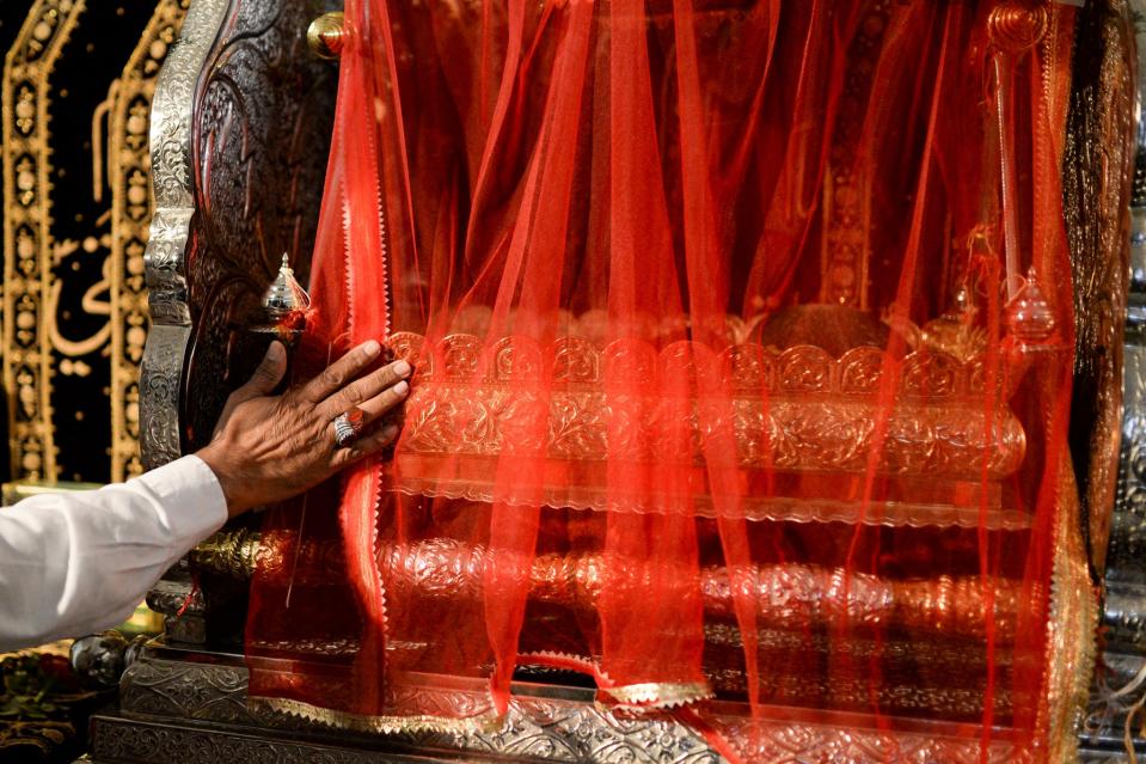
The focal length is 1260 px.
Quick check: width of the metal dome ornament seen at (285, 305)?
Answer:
~4.5 cm
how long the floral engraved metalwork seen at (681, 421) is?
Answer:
~53.8 cm
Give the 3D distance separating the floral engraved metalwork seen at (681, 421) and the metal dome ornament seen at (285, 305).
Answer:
~37.9 cm
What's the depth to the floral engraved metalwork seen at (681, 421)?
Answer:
~108.5 cm
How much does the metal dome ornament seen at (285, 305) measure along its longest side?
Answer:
~8.0 cm
